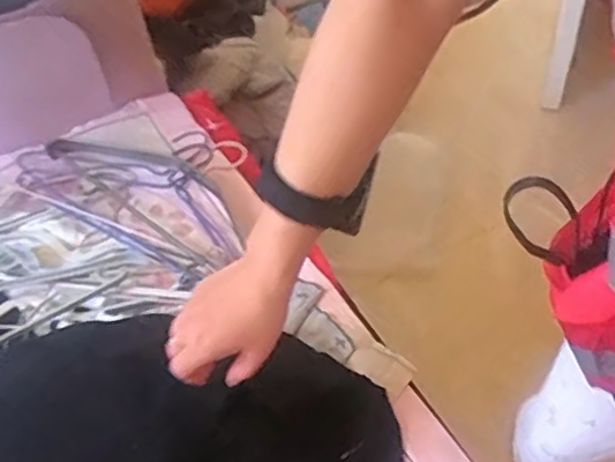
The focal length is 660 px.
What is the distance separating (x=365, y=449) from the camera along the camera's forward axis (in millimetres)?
682

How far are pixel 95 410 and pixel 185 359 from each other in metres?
0.170

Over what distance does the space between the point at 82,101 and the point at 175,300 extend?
0.393m

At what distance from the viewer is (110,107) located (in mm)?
1109

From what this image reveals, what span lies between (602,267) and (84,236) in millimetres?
726

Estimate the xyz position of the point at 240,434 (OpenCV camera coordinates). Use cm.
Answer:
(-6.7, 21.0, 65.5)

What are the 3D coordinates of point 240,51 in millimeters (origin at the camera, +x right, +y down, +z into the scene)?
(-126, -338, 1379)

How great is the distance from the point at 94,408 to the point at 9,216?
419 mm

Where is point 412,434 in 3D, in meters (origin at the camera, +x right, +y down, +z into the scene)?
(0.117, 0.227, 0.698)

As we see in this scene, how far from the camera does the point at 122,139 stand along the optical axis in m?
1.077

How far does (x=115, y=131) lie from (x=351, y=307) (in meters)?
0.504

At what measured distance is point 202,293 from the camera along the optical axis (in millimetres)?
539

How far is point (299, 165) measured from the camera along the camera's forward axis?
18.57 inches

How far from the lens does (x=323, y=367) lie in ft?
2.381

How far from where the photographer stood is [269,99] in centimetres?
139.1

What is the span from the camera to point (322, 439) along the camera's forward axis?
0.681 m

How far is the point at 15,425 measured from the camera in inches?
25.22
